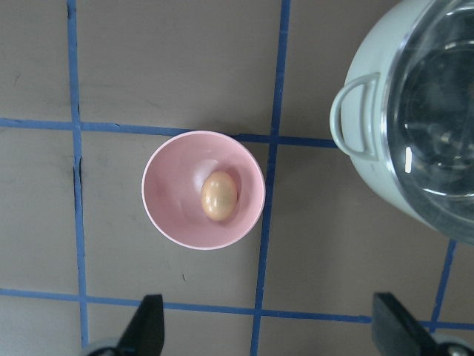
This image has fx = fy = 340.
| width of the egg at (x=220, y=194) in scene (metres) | 0.042 |
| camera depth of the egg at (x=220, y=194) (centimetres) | 39.7 |
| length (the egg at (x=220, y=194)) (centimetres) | 6.0 |
